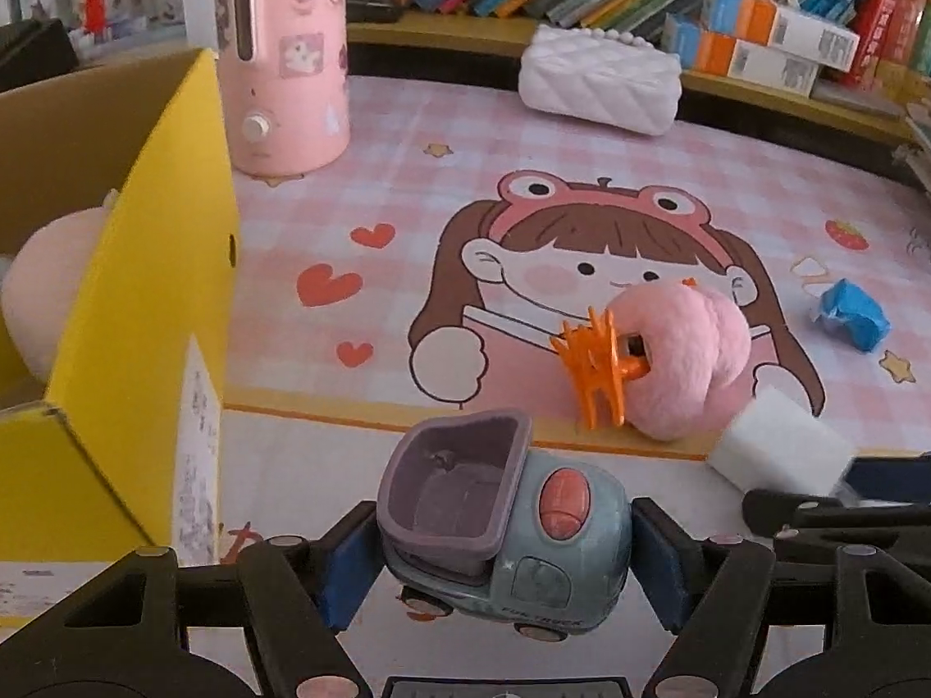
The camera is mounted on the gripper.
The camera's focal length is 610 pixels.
object width the small grey-blue toy truck located at (508, 537)	2.1 inches
the yellow cardboard box located at (98, 324) vs the pale plush located at (57, 283) farther	The pale plush
spatial distance the yellow cardboard box located at (98, 324) to the pink canister located at (286, 53)	10.1 inches
camera depth of the small grey-blue toy truck located at (508, 537)	4.7 inches
